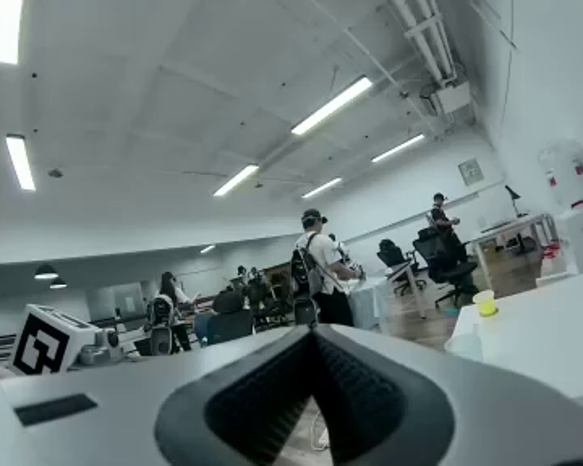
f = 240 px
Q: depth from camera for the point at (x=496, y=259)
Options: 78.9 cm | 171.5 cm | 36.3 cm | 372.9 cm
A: 372.9 cm
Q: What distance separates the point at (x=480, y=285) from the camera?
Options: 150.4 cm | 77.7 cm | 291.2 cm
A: 291.2 cm
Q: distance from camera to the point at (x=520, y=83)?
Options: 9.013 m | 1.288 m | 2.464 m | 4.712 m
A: 1.288 m
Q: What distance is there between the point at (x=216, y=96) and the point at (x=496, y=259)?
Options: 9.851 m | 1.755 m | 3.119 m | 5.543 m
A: 5.543 m
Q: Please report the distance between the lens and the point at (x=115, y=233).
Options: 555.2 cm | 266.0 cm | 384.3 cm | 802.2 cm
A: 384.3 cm
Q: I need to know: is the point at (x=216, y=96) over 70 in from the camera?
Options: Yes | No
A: Yes
